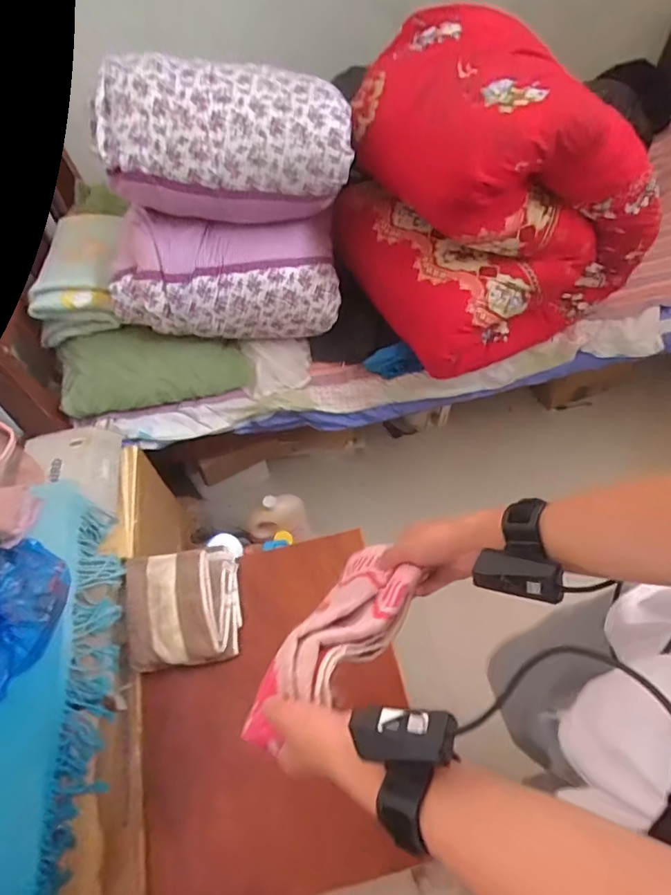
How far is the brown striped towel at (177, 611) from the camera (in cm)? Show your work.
Opposite edges: (184, 550), (184, 666)
Physical span ≈ 19.2 cm
Span in pixels = 666 - 550 = 116 px
Focal length ≈ 530 px
Depth = focal length * physical span / span in pixels = 530 * 19.2 / 116 = 87.7 cm
